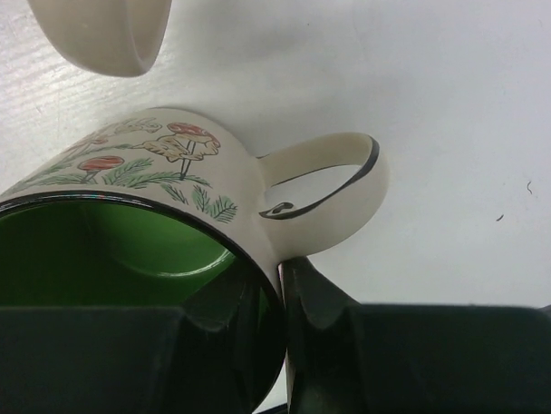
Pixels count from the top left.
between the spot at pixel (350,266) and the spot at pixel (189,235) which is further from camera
The spot at pixel (350,266)
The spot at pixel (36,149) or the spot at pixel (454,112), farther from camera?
The spot at pixel (454,112)
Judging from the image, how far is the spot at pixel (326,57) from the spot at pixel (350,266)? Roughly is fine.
Approx. 13 cm
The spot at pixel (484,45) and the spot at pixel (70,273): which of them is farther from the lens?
The spot at pixel (484,45)
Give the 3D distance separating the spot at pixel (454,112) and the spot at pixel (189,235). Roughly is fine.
Approx. 17 cm
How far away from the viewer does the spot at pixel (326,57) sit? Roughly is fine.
Approx. 19 cm
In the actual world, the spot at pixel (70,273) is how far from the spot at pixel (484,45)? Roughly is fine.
Approx. 25 cm
